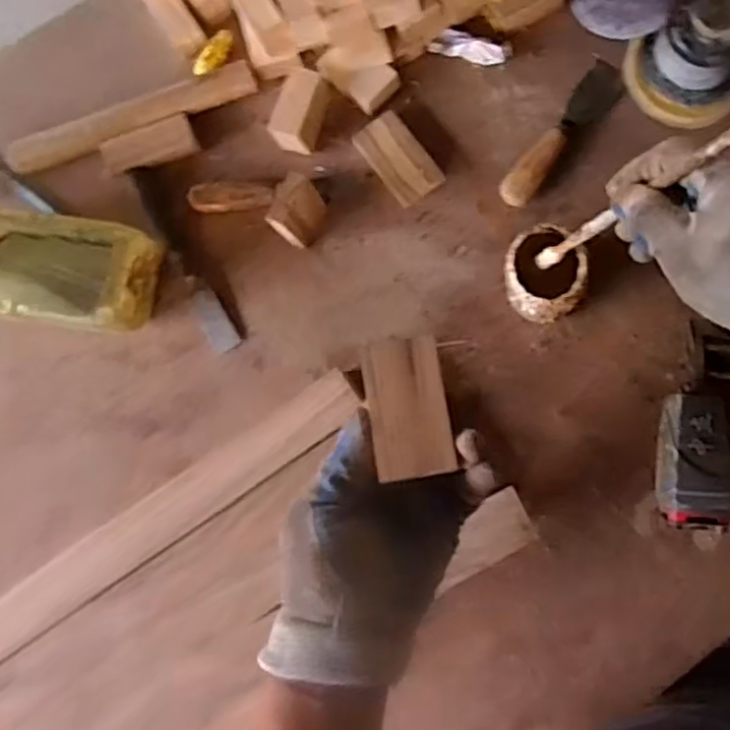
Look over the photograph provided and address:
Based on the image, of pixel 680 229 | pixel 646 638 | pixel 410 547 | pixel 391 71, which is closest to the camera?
pixel 680 229

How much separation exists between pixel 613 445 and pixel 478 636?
7.75 inches

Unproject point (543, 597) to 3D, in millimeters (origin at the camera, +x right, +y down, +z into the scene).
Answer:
(154, 194, 599)

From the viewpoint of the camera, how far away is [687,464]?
1.748 ft

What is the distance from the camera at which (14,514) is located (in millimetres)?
687

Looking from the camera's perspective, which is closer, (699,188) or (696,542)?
(699,188)

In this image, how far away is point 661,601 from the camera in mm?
578

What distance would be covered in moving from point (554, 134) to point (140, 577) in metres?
0.51

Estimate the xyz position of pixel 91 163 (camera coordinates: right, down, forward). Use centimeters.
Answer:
(-24.1, -18.7, 69.7)

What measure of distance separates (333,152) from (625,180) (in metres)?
0.32

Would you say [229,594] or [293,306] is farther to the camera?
[293,306]

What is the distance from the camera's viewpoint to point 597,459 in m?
0.61

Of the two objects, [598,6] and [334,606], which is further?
[598,6]

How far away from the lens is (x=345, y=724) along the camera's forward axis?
1.280ft

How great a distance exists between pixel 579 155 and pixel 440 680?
473mm

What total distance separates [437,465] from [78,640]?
37.0 centimetres

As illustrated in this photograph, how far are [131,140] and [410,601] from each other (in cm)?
48.3

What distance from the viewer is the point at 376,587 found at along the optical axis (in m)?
0.41

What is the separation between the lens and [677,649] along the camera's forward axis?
22.49 inches

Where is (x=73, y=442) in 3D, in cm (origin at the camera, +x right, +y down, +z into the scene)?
(-24.4, 6.3, 68.5)

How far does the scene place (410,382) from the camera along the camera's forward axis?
42.6cm

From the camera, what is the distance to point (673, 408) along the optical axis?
55.7 centimetres

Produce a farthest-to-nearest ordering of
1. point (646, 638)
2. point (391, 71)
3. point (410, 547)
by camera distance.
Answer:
point (391, 71)
point (646, 638)
point (410, 547)
